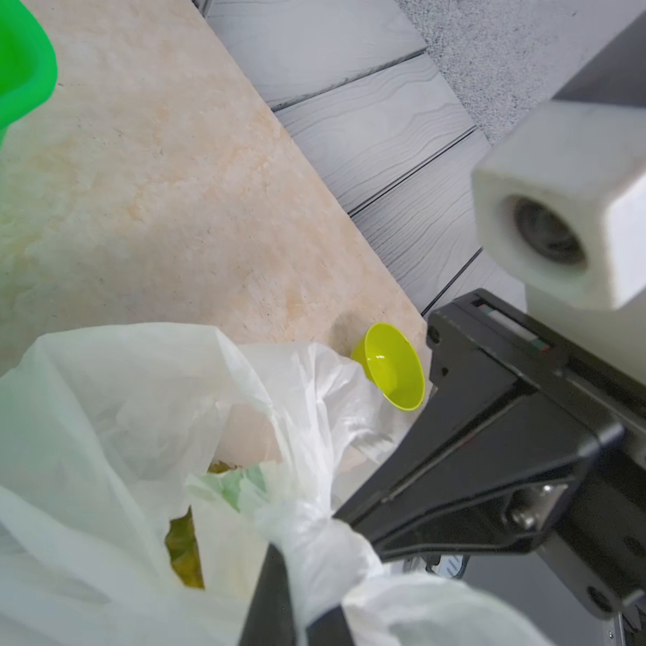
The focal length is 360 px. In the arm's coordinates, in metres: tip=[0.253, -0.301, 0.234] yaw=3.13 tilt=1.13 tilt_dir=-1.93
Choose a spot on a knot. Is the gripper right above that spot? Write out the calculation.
Knot: pixel (309, 538)
Going straight down, the gripper lands at: (284, 547)
Gap right in the picture ≈ -0.002 m
Gap up in the picture ≈ 0.001 m
Picture right, in the arm's axes = (cos(yaw), sin(yaw)) = (cos(3.13), sin(3.13)) = (-1.000, 0.012)
Picture up, in the arm's axes = (-sin(yaw), cos(yaw)) = (-0.012, -1.000)
Move = gap right × picture right + gap up × picture up = -0.002 × (-1.000, 0.012) + 0.001 × (-0.012, -1.000) = (0.002, -0.001) m
Goal = tip + move = (0.253, -0.301) + (0.002, -0.001) = (0.255, -0.302) m
Length of the move = √(0.002² + (-0.001)²) = 0.002 m
Lined up (within 0.02 m)? 0.002 < 0.02, so yes
